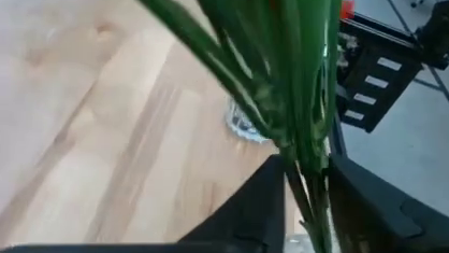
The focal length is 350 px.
What's the straight-line gap from fingertip to the bunched green stems seen at (303, 163)? [inches] Answer in a sentence.
Measured from the fingertips, the bunched green stems seen at (303, 163) is 0.5 inches away.
